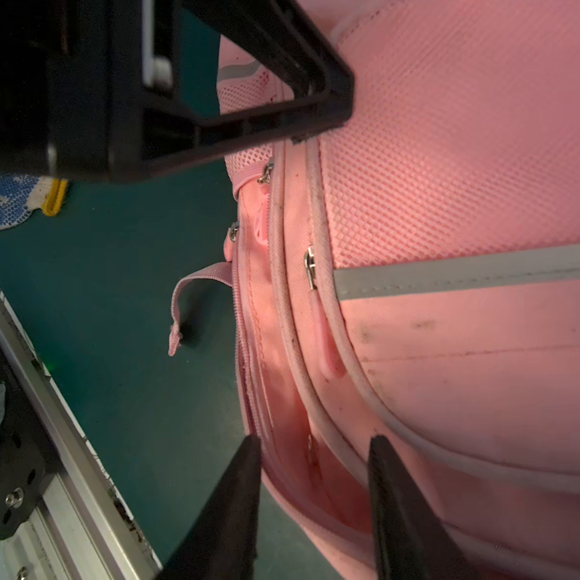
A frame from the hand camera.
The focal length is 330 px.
Would pushing the dotted work glove at pixel (x=9, y=201) toward the gripper mean moving it rightward in the camera's view?
(A) no
(B) yes
(B)
Reading the image from its top edge downward, does the gaping side zipper at pixel (x=253, y=352) come before the metal slider at pixel (x=310, y=260)?
(A) no
(B) yes
(A)
If the two objects switched spots, which would shift right in the camera's view, the dotted work glove at pixel (x=9, y=201) or the metal slider at pixel (x=310, y=260)?
(A) the dotted work glove
(B) the metal slider
(A)
At a constant speed, which of the dotted work glove at pixel (x=9, y=201) or the gaping side zipper at pixel (x=253, y=352) would the camera reach sooner if heading straight for it?
(A) the dotted work glove
(B) the gaping side zipper
(B)
